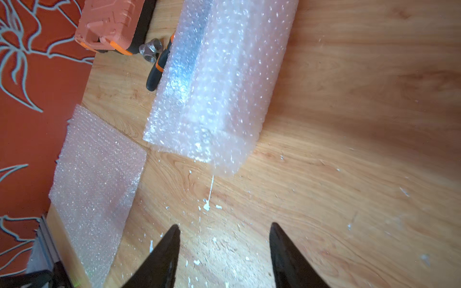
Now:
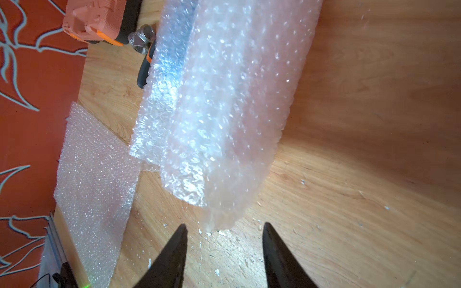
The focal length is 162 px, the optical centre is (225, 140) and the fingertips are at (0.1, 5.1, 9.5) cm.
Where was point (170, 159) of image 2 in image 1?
[185, 131]
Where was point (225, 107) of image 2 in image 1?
[226, 93]
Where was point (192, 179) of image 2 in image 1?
[202, 143]
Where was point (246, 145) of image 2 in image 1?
[239, 120]
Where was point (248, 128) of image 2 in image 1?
[241, 108]
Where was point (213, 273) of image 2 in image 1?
[210, 242]
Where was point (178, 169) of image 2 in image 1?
[191, 137]
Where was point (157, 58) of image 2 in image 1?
[172, 63]
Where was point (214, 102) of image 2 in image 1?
[218, 90]
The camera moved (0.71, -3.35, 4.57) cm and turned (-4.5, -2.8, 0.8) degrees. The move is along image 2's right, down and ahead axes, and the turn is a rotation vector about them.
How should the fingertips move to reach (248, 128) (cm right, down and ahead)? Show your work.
Match in image 1: (241, 108)
Lens distortion: small, but non-square pixels can throw off triangulation
Depth ≈ 11.1 cm
Right of the camera = (x − centre x) × depth / focal length = (248 − 225) × 11.1 / 162 = 1.6 cm
Down from the camera = (y − centre y) × depth / focal length = (128 − 140) × 11.1 / 162 = -0.8 cm
Offset = (right, down, depth) − fingertips = (1.6, -0.8, 11.1) − (0.1, 5.1, 9.5) = (1.5, -5.9, 1.6) cm
Between the fingers? no
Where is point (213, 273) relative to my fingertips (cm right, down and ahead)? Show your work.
Match in image 1: (210, 242)
Lens distortion: small
Corrected for the turn = (210, 242) rotated by (4.5, 2.8, -0.8) degrees = (220, 225)
Shift in y = 225 − 273 = -48 px
Pixels from centre = 225 − 140 = 85 px
Depth = (focal length × move down − pixels from centre × move ahead) / shift = (162 × (-3.35) − 85 × 4.57) / (-48) = (-542.7 − 388.45) / (-48) = -931.15 / (-48) = 19.4 cm
Right of the camera ≈ -1.5 cm
Down from the camera ≈ 14.9 cm
Offset = (right, down, depth) − fingertips = (-1.5, 14.9, 19.4) − (0.1, 5.1, 9.5) = (-1.6, 9.8, 9.9) cm
Between the fingers? no
